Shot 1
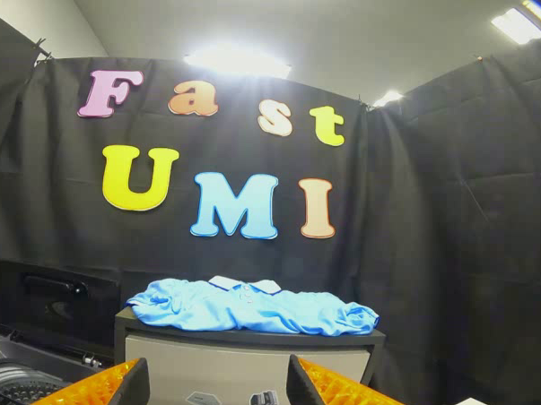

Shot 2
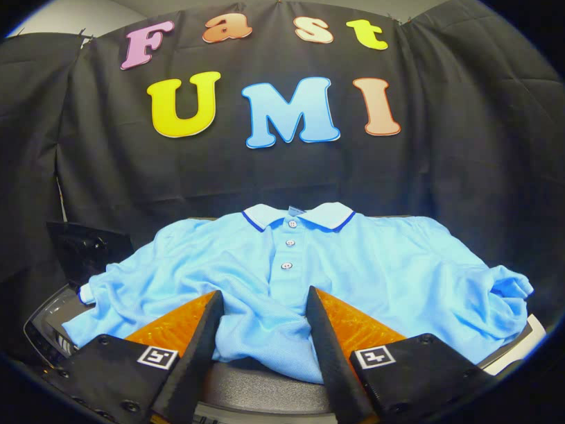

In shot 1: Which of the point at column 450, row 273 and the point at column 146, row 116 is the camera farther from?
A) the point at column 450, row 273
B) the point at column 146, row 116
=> B
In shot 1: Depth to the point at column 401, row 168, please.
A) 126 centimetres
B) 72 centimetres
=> A
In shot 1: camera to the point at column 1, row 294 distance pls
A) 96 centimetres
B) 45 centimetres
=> B
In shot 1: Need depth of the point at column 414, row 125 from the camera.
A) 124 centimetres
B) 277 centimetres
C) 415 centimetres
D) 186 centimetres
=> A
